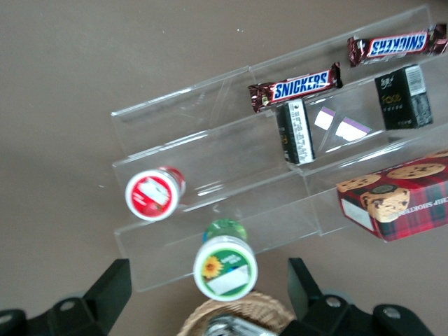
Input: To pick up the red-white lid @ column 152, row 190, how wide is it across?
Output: 5.7 centimeters
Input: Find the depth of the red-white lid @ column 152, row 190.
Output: 28.7 centimeters
